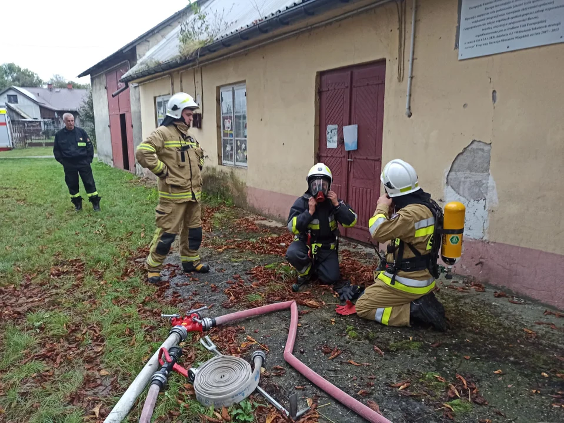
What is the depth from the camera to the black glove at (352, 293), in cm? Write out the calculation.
Edge pixels: (338, 296), (364, 287)
Physical span across the view ≈ 29.4 cm
Apparent span = √((364 - 338)² + (296 - 287)²) = 28 px
Focal length ≈ 390 px
Distance = focal length × physical span / apparent span = 390 × 29.4 / 28 = 409.5 cm
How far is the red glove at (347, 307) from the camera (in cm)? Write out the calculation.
Edge pixels: (335, 309), (355, 309)
Physical span across the view ≈ 20.5 cm
Apparent span = 355 - 335 = 20 px
Distance = focal length × physical span / apparent span = 390 × 20.5 / 20 = 399.8 cm
